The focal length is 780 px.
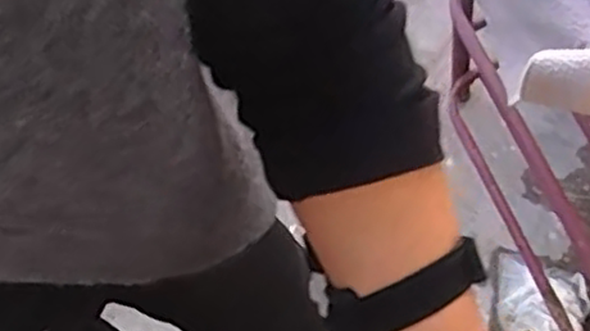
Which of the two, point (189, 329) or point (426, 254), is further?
point (189, 329)

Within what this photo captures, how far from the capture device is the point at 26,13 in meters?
0.23

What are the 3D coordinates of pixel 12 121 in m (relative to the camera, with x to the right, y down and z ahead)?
(-0.084, -0.013, 0.249)

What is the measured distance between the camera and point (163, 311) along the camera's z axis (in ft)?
2.54

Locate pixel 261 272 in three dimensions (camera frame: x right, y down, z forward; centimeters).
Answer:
(-3.4, 11.0, 80.8)

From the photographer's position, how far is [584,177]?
1245mm

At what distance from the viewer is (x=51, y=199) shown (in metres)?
0.28

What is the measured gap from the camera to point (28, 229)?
28.6 centimetres

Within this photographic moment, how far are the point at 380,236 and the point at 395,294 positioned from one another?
0.04 metres

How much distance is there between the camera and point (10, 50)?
0.23 meters

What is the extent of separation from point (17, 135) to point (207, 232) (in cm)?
15.8

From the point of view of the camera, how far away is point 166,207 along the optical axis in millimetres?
341

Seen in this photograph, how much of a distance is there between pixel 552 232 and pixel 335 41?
3.208 ft

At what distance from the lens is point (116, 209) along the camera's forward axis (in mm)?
313

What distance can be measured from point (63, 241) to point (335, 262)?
0.408 ft

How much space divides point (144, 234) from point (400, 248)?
11.0 cm

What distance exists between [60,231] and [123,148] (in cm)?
4.0

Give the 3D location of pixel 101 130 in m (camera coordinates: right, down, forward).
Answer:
(-0.064, -0.011, 0.274)

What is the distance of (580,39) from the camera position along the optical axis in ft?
2.07
